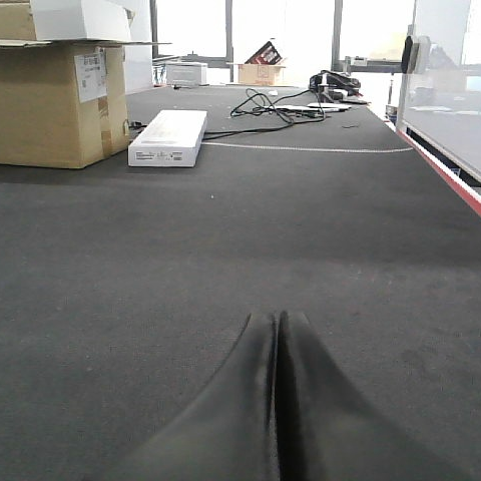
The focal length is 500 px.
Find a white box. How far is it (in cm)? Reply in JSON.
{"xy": [169, 142], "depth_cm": 108.0}
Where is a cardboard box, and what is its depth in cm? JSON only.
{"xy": [24, 112], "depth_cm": 98.2}
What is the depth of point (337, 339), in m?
0.459
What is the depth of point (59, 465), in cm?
31.6
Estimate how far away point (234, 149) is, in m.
1.257
